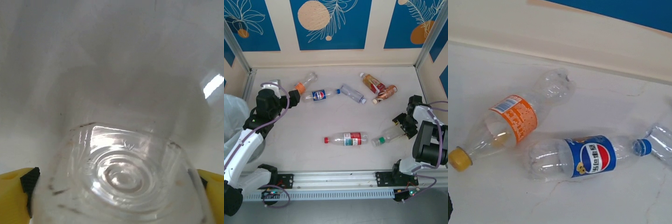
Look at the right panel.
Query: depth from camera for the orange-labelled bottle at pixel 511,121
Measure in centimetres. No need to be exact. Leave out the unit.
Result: 33
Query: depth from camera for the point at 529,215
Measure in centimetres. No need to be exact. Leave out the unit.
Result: 33
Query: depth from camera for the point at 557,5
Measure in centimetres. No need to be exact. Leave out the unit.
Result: 47
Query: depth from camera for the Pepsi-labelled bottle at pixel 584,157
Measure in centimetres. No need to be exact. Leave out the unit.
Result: 35
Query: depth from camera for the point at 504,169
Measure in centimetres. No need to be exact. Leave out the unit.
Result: 36
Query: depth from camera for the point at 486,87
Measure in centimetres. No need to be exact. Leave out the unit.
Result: 44
